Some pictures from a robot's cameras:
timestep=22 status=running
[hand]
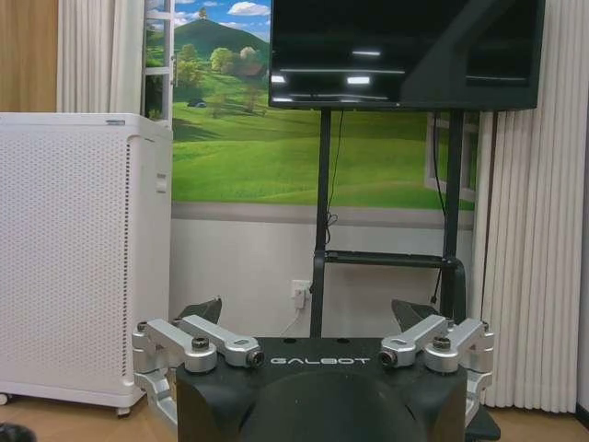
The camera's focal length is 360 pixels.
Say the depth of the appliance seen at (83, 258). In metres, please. About 1.24 meters.
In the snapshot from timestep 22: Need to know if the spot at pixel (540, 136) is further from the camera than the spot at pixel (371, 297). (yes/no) No.
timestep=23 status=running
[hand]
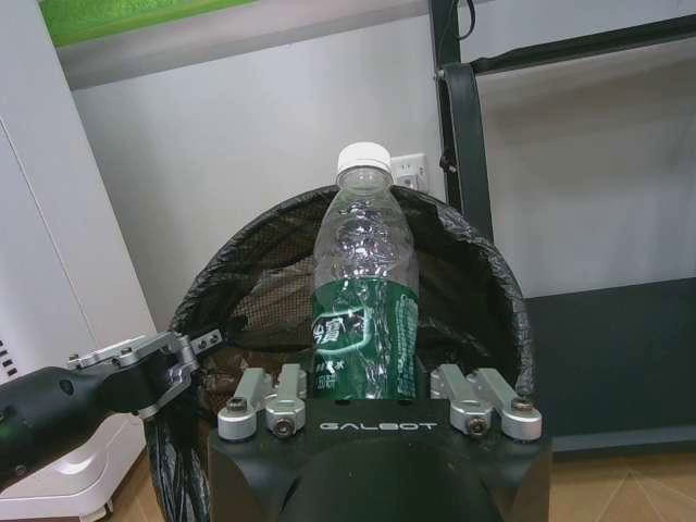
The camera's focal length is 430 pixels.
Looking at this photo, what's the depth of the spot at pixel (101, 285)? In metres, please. About 0.70 meters.
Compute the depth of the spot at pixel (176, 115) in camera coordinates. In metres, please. About 0.93 meters.
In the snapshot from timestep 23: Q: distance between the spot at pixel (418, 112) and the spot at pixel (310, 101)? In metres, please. About 0.23 meters.
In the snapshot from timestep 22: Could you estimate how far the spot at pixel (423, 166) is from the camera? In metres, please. About 1.55 meters.
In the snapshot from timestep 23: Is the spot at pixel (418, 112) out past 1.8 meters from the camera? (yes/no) No.
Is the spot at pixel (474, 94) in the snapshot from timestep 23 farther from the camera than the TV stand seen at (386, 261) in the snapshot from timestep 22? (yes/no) No.
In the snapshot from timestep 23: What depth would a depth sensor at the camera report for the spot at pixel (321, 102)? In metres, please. About 0.89 meters.
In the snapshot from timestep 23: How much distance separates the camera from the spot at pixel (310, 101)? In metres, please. About 0.89 meters.
